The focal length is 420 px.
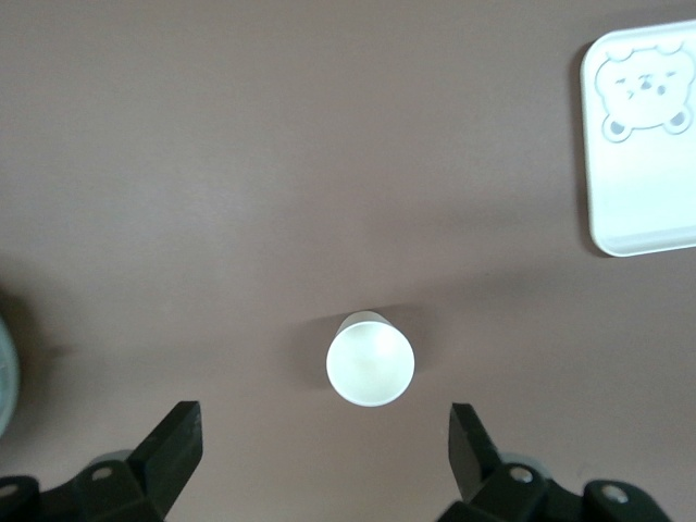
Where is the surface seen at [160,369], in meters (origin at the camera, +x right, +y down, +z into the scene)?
(-0.205, 0.111, 0.449)

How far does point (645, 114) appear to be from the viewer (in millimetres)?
425

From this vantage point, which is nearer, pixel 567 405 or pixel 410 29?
pixel 410 29

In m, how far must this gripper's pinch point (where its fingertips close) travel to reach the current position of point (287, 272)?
0.285

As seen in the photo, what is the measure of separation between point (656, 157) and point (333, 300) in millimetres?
366

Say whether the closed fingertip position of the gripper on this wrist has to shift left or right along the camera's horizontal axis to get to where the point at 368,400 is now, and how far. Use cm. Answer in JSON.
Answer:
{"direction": "right", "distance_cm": 2.5}

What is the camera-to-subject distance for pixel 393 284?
443 millimetres

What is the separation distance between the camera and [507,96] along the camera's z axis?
1.382 ft

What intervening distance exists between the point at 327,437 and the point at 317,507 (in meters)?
0.086

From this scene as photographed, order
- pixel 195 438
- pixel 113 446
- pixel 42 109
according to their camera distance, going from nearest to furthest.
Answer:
pixel 195 438 < pixel 42 109 < pixel 113 446

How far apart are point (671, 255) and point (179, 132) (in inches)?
20.80

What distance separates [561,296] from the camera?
1.477 ft

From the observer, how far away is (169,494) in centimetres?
12.5

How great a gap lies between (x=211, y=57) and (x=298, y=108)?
9.7 cm

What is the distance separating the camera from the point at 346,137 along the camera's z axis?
422mm

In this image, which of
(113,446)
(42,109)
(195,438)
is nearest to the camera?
(195,438)

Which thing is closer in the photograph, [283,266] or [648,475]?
[283,266]

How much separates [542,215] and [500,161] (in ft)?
0.236

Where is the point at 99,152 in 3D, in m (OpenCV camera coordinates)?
(-0.251, -0.113, 0.417)

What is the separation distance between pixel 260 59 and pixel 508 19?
0.810 feet

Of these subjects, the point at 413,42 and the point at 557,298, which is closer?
the point at 413,42

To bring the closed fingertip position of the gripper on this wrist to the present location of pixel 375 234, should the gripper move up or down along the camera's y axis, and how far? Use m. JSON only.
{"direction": "up", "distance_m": 0.095}

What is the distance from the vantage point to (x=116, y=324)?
441 mm

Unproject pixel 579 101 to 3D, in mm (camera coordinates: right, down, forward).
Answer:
(231, -166, 424)

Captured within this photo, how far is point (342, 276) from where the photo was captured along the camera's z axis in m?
0.441

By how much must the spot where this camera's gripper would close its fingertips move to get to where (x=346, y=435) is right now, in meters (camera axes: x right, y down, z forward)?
(0.005, 0.126, 0.301)

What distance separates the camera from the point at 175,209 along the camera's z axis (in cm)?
42.7
